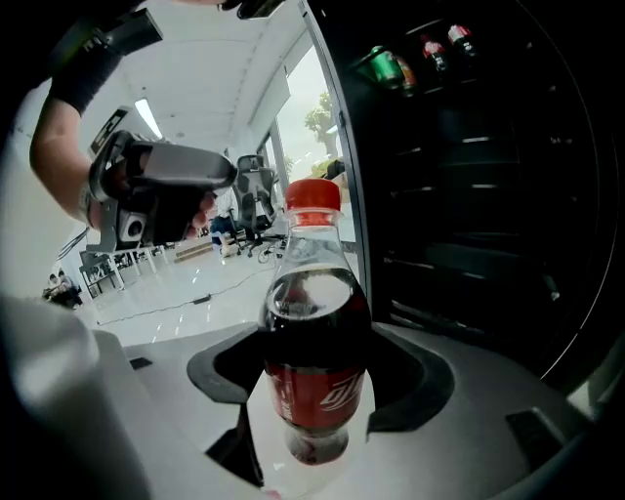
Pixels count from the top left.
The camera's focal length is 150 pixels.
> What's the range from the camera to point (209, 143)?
280.3 cm
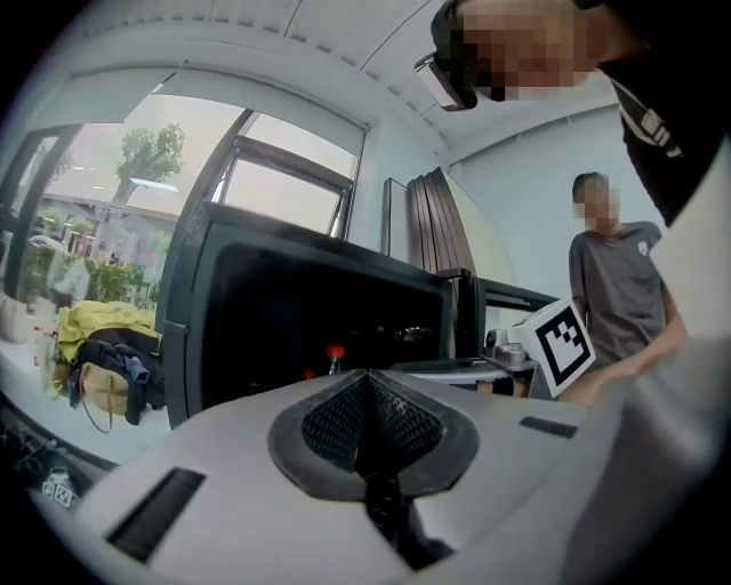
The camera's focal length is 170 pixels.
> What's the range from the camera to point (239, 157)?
77.9 cm
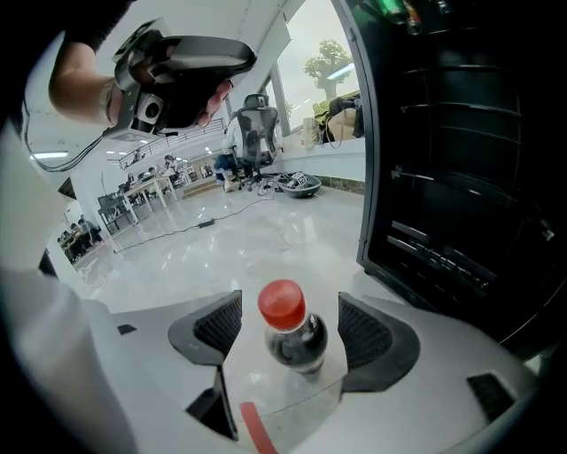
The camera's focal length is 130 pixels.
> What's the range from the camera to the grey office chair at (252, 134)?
137.8 cm
